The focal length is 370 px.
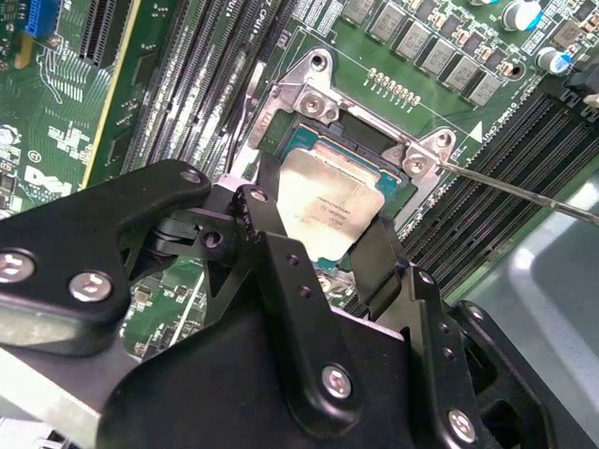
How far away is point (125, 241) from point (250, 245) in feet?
0.098

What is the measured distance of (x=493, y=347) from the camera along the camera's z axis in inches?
4.09

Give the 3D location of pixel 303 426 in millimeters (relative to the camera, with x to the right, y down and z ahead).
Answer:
(1, 34, 61)

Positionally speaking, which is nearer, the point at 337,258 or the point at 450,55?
the point at 450,55

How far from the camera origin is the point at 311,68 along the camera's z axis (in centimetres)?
12.9

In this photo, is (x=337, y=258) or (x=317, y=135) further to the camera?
(x=337, y=258)

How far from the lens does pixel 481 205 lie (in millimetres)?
156

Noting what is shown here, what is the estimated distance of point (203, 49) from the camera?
0.127 m

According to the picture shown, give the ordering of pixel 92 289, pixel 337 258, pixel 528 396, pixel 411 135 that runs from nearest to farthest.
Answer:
1. pixel 92 289
2. pixel 528 396
3. pixel 411 135
4. pixel 337 258

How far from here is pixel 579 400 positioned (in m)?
0.122

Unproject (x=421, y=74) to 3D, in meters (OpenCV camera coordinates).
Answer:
(0.044, -0.052, 0.131)

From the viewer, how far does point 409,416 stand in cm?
7.3

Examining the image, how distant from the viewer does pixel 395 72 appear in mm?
131

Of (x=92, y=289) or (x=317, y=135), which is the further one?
(x=317, y=135)

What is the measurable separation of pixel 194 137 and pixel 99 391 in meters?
0.104

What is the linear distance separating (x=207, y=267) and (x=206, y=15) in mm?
83

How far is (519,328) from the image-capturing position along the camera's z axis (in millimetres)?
152

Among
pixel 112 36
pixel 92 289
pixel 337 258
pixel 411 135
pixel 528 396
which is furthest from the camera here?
pixel 337 258

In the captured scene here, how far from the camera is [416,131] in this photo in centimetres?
14.2

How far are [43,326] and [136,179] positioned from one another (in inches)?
1.87

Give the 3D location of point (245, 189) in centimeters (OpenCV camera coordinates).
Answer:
(-1.6, -1.0, 11.6)

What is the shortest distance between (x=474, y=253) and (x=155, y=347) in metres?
0.177

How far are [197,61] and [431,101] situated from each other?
8.6 centimetres
